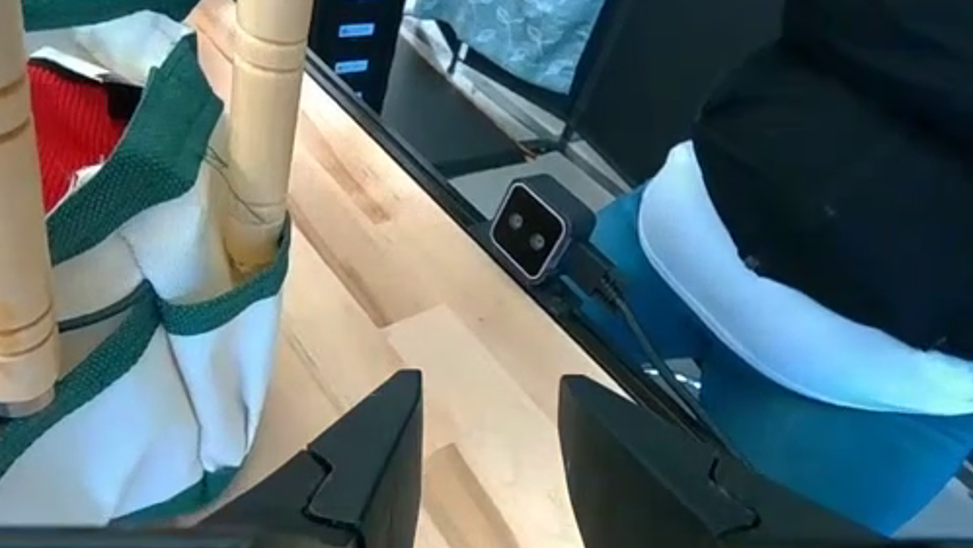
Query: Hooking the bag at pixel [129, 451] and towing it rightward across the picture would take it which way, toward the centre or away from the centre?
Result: toward the centre
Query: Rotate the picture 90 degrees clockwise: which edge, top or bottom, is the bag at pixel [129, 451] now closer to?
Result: top
